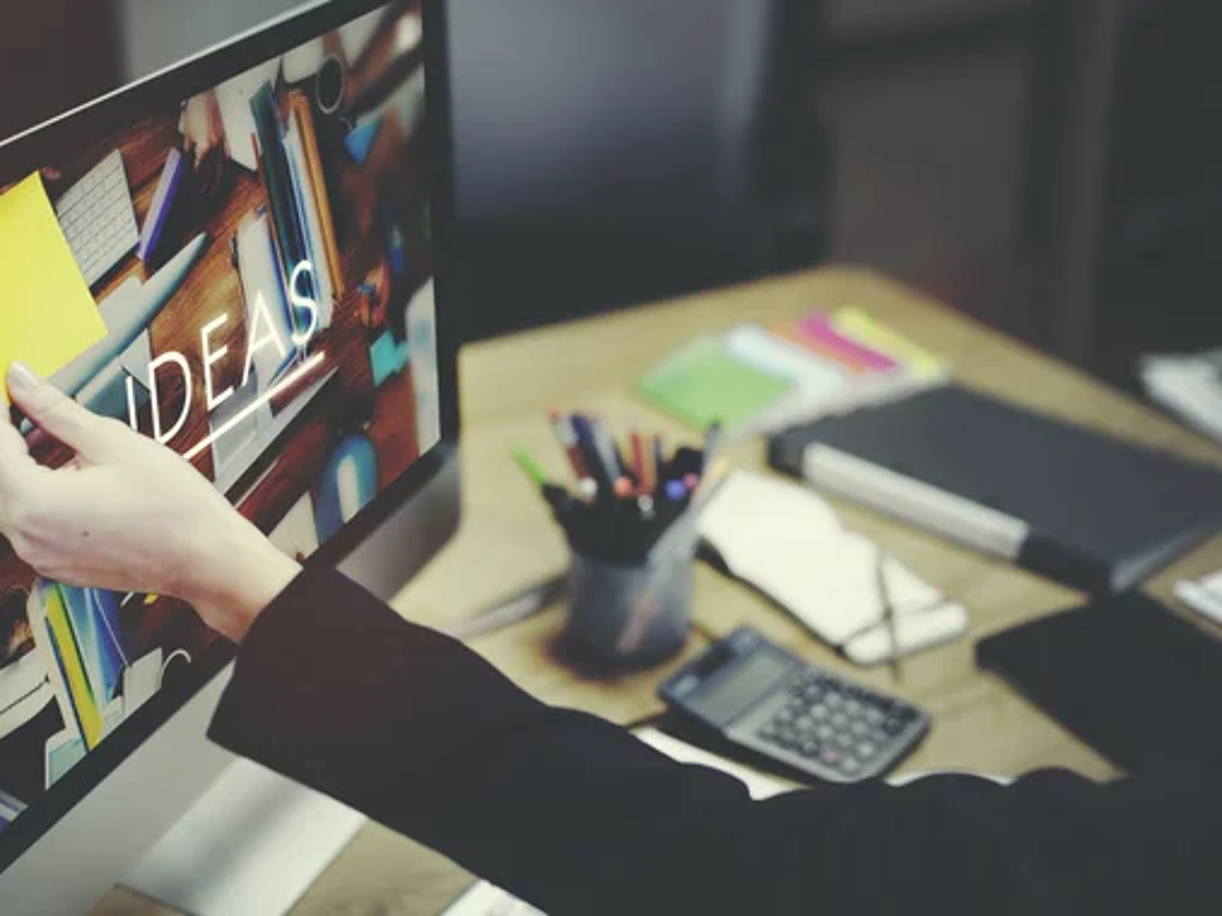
Question: What is the direct line distance between the white notepad at (823,570) and the calculator at (794,712)?
A. 0.25m
B. 0.14m
C. 0.45m
D. 0.08m
Answer: B

Question: What is the direct line distance between the yellow sticky note at (20,283) and the green sticky note at (709,386)?
A. 0.68m
B. 1.47m
Answer: A

Question: What is the direct line distance between the spot at pixel (167,430) and the pencil holder cup at (635,601)?
A. 0.17m
B. 0.32m
Answer: B

Question: What is the direct line distance between the spot at pixel (1160,688) and the spot at pixel (189,121)?
A. 1.04m
B. 0.61m
Answer: B

Question: For the green sticky note at (709,386) and the yellow sticky note at (20,283), whose distance to the camera is larger?
A. the green sticky note
B. the yellow sticky note
Answer: A

Question: What distance separates the spot at pixel (1160,688) from the camera?
A. 1.29m
B. 1.98m
Answer: A

Question: Is the spot at pixel (733,256) nearer to the camera than the calculator, or the other way round?
A. the calculator
B. the spot at pixel (733,256)
Answer: A

Question: As seen in the photo, which lies farther from the camera: the spot at pixel (167,430) or the pencil holder cup at (635,601)?
A. the spot at pixel (167,430)
B. the pencil holder cup at (635,601)
Answer: B

